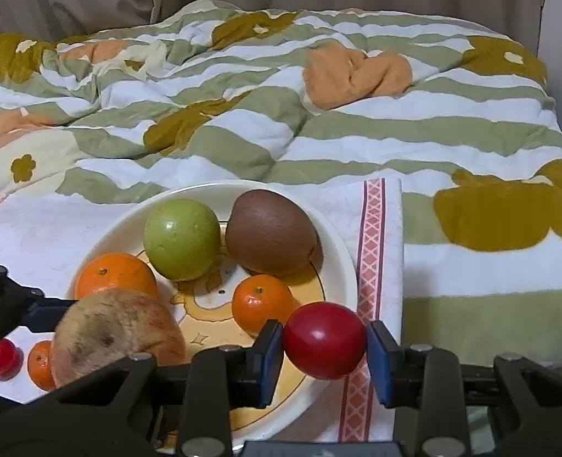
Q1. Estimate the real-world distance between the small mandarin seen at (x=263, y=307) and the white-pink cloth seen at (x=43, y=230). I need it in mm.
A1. 266 mm.

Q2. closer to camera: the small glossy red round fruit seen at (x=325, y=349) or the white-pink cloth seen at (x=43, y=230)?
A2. The small glossy red round fruit.

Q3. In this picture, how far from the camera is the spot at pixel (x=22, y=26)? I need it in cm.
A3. 128.9 cm.

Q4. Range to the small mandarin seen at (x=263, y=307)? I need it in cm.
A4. 23.1 cm.

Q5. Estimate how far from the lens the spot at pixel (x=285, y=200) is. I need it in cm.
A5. 26.5 cm.

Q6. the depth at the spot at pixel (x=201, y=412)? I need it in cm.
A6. 7.1 cm.

